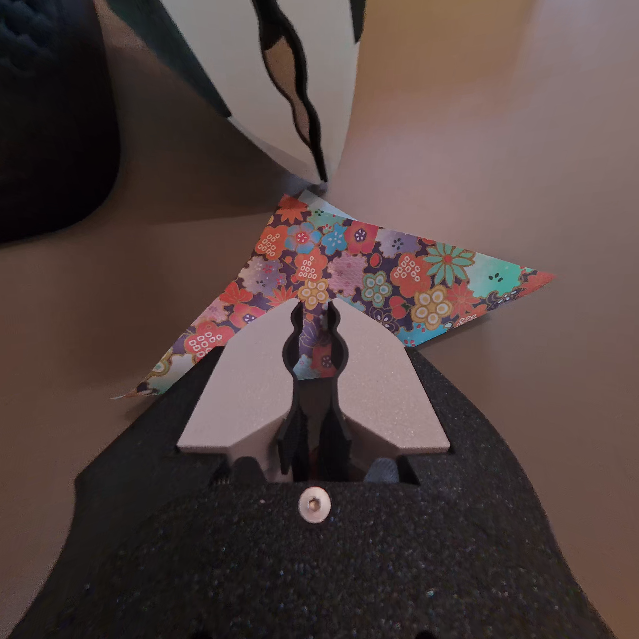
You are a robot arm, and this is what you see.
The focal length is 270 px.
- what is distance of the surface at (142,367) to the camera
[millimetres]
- Approx. 141 mm.
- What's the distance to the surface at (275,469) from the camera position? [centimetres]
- Approx. 13.3 cm.
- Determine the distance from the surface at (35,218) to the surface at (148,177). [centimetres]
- Approx. 6.0 cm.
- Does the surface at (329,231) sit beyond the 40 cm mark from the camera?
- No.
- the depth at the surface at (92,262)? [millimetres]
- Approx. 148 mm.
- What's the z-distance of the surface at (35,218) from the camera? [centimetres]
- Approx. 14.1 cm.
